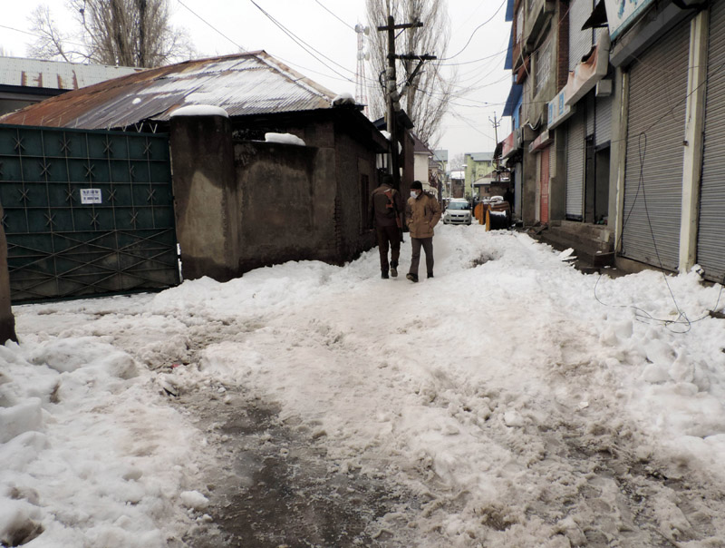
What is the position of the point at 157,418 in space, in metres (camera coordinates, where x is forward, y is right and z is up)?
(3.38, -1.46, -1.03)

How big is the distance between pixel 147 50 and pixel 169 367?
28.6 meters

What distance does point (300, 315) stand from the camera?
6.37 m

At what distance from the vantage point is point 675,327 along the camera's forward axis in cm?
510

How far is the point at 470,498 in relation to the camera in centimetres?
260

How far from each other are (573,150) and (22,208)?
1449 centimetres

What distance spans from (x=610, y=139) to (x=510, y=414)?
9.78 meters

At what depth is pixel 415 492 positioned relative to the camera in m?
2.69

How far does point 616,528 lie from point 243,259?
730 centimetres

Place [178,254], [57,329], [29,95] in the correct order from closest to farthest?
1. [57,329]
2. [178,254]
3. [29,95]

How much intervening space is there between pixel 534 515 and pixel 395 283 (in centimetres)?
623

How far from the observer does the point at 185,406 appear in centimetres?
379

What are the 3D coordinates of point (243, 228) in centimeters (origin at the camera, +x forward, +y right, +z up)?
(864, -216, 83)

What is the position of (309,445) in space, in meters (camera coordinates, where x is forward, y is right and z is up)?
(3.24, -0.36, -1.16)

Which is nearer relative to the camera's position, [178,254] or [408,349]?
[408,349]

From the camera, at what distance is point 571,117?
14.8m

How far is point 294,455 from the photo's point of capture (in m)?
3.12

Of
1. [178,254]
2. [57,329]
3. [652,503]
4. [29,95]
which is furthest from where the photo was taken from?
[29,95]

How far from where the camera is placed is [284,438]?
3.33m

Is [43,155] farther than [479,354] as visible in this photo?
Yes

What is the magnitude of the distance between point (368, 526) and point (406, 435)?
0.92 meters

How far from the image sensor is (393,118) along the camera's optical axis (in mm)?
15852

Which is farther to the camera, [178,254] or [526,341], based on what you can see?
[178,254]
